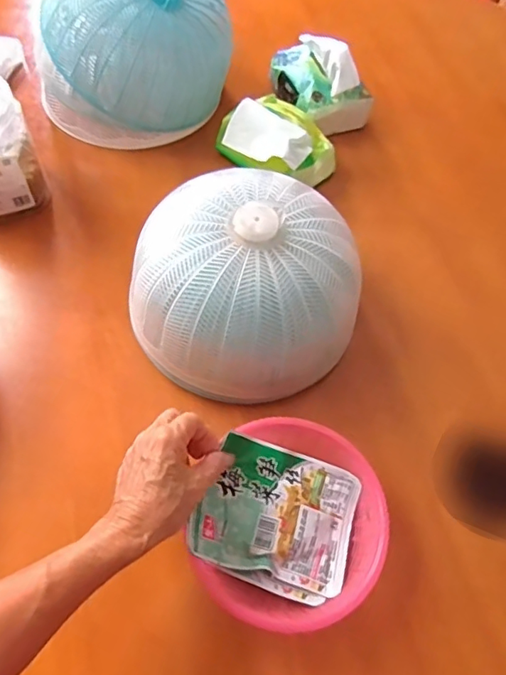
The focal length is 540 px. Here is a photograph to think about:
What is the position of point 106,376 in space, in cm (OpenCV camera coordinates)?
(-15.4, 4.1, 56.2)

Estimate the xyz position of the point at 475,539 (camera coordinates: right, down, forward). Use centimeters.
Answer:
(20.7, 18.8, 49.8)

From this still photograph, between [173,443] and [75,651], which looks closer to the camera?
[173,443]

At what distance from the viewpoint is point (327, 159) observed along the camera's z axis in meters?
0.675

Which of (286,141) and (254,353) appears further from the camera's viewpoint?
(286,141)

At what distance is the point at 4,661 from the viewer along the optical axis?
0.313m

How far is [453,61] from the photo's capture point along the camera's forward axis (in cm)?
86.3

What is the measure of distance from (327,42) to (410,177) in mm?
211

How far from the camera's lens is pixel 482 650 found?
0.465m

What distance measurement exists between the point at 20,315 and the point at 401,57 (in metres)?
0.707

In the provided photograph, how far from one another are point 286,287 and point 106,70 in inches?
14.87

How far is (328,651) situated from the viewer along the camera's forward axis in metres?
0.452

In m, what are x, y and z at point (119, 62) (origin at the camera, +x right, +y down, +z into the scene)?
(-0.158, -0.325, 0.633)

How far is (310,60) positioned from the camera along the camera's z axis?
2.408 feet

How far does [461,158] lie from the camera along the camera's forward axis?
756mm

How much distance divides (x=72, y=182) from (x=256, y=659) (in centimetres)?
58.4

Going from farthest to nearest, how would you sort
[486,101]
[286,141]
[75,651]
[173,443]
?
1. [486,101]
2. [286,141]
3. [75,651]
4. [173,443]

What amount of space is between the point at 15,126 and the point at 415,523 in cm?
59.7

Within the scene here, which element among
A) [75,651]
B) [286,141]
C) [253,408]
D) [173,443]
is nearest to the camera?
[173,443]

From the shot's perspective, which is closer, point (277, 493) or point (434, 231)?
point (277, 493)

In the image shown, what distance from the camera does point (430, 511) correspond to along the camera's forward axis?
1.656 ft

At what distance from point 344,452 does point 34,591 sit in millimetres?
271

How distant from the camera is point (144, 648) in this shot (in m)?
0.461
